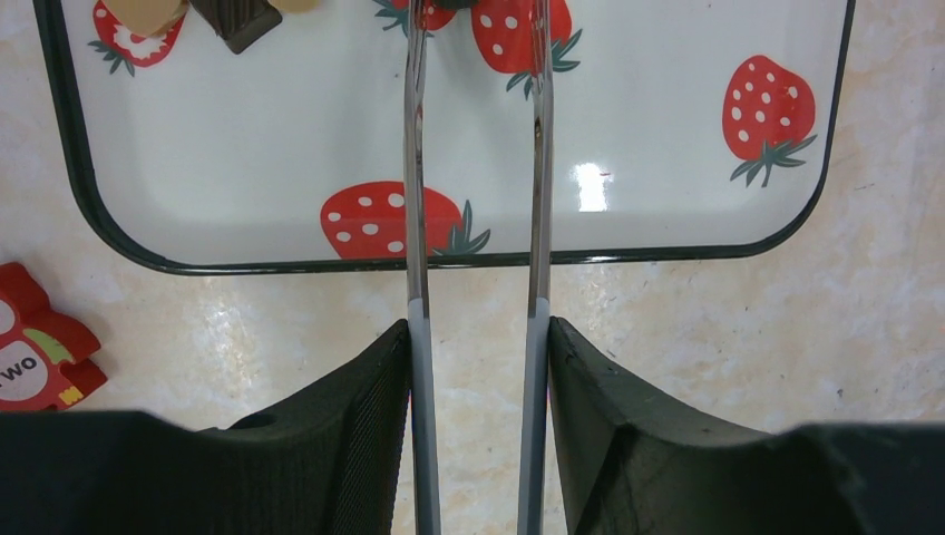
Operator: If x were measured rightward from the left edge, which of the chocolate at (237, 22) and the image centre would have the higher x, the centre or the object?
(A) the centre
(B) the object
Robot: (A) the centre
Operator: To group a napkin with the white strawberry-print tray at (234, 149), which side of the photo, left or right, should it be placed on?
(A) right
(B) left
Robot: (B) left
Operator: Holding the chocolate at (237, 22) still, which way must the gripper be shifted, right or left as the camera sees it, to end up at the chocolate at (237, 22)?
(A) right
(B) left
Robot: (B) left
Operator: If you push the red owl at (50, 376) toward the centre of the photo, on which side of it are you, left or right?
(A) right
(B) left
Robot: (B) left
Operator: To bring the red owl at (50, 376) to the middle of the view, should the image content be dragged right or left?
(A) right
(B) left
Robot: (A) right
